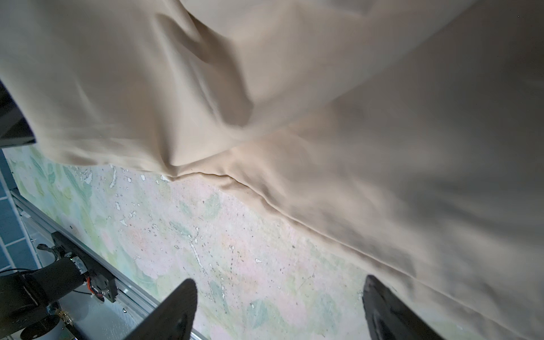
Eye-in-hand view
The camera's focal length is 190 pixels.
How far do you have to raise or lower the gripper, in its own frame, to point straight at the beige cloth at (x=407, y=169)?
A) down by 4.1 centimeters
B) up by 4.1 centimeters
B
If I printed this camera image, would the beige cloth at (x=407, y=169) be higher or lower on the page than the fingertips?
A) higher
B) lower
A
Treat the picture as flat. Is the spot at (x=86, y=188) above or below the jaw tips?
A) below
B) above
B
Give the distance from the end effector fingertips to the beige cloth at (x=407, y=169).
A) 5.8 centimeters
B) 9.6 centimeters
B
